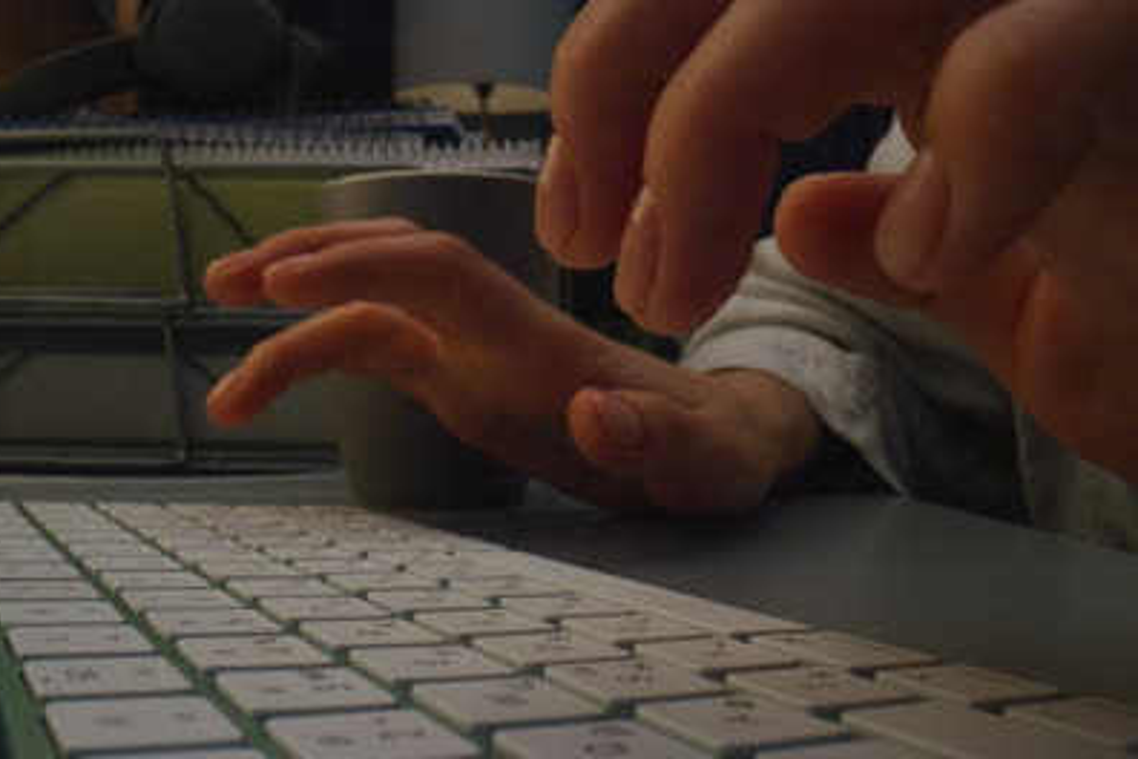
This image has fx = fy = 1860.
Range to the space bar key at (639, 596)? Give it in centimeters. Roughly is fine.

About 32 centimeters.

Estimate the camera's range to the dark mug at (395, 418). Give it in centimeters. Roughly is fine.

It's 47 centimeters away.

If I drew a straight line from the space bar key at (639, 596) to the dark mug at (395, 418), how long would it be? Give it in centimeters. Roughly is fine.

Estimated: 16 centimeters.

